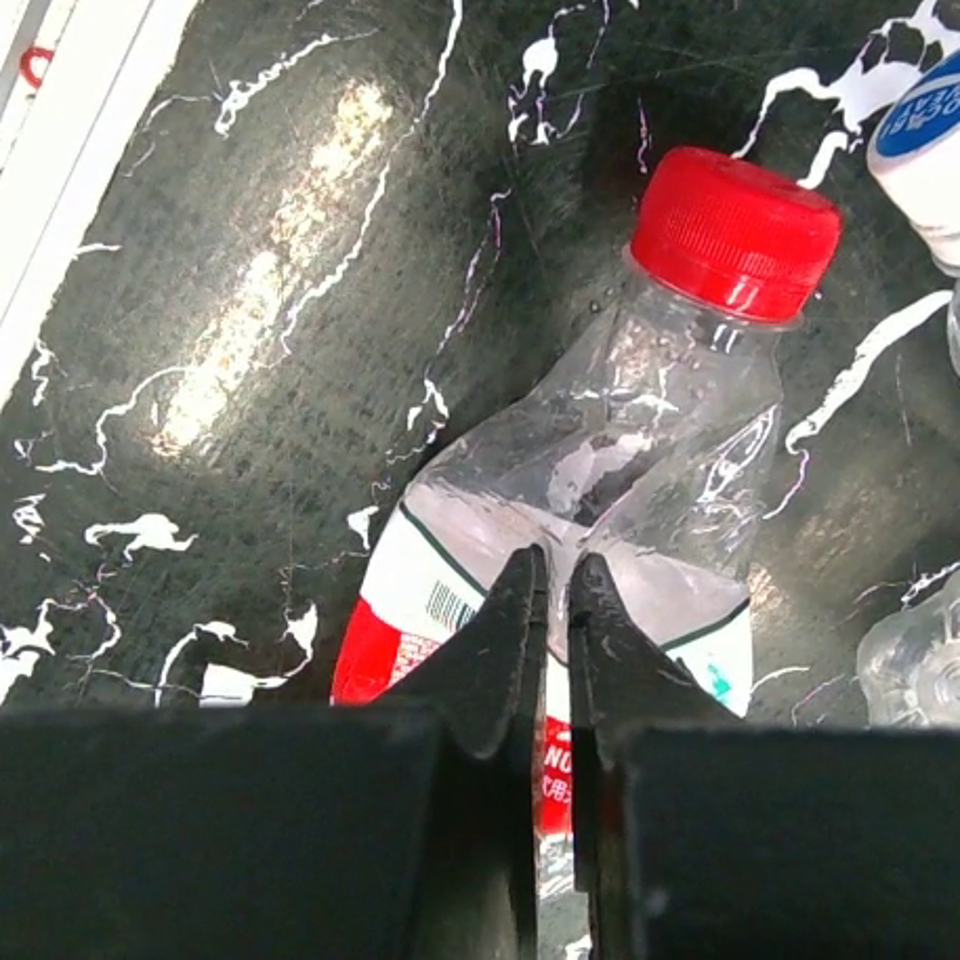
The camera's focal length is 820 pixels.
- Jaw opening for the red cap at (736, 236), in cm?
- 3.0 cm
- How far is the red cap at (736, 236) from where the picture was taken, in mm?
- 121 mm
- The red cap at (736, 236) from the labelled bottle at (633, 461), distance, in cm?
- 4.3 cm
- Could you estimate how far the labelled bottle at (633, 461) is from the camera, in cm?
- 14.4 cm
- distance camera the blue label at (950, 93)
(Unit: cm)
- 12.5 cm
